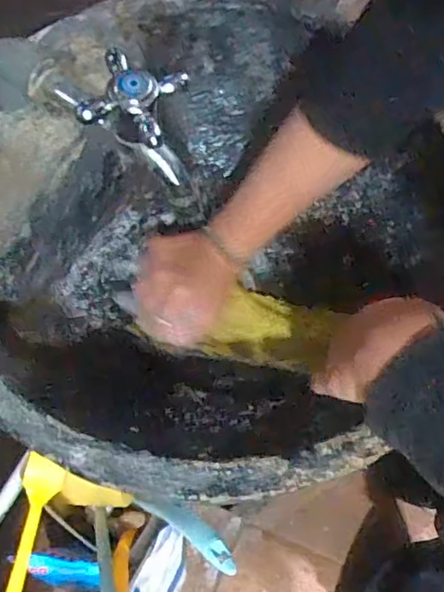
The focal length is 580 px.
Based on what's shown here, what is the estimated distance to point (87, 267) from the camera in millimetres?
514

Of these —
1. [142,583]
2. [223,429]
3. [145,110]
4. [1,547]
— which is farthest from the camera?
[1,547]

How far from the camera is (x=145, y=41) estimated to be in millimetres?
474

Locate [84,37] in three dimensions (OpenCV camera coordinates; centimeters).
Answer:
(-10.5, -19.7, 45.4)

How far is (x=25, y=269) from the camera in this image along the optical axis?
1.350 feet

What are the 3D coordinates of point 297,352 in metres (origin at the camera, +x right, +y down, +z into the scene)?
(0.064, 0.048, 0.490)

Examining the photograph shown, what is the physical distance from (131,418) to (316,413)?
0.141 m

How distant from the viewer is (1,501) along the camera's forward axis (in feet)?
2.459

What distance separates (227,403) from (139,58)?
271mm

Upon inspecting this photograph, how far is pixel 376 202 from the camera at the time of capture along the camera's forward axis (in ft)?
1.643

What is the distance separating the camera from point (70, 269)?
50.4 centimetres

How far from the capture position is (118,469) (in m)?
0.322

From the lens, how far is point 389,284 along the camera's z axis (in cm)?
49.7

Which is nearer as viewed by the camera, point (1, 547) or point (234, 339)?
point (234, 339)

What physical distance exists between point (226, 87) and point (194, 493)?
0.362m

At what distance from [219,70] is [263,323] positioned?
22.2 cm

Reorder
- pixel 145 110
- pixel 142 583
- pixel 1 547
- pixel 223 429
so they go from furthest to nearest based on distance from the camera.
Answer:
pixel 1 547 → pixel 142 583 → pixel 223 429 → pixel 145 110

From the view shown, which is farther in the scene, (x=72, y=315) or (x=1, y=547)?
(x=1, y=547)

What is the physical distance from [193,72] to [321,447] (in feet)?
1.134

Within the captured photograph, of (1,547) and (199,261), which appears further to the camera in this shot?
(1,547)

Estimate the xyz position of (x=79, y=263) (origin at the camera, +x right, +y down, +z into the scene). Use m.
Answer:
(-0.125, -0.028, 0.511)

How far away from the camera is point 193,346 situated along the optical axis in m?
0.496

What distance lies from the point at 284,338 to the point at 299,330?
15 mm
